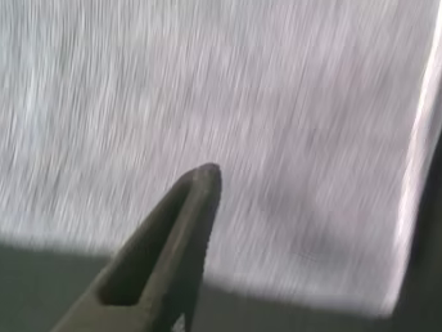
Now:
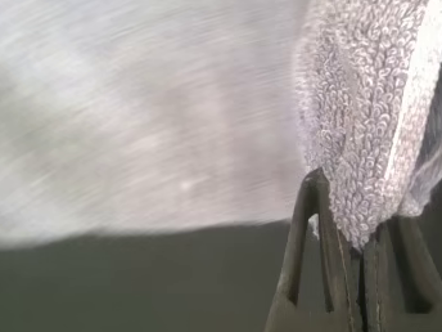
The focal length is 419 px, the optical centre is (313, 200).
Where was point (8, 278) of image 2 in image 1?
out of view
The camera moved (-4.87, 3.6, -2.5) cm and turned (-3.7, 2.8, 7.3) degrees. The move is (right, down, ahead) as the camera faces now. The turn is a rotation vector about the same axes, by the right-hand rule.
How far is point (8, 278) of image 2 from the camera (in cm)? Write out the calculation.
Same point in image 1: out of view, so can't triangulate
Depth ≈ 24.3 cm
